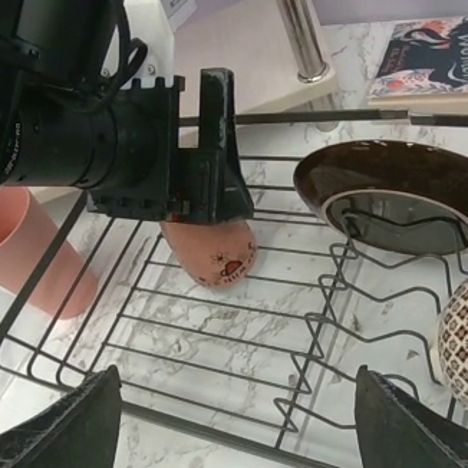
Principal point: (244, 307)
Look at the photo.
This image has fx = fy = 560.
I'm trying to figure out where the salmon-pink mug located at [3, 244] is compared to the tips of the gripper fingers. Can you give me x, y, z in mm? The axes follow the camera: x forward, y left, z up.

(314, 198, 73)

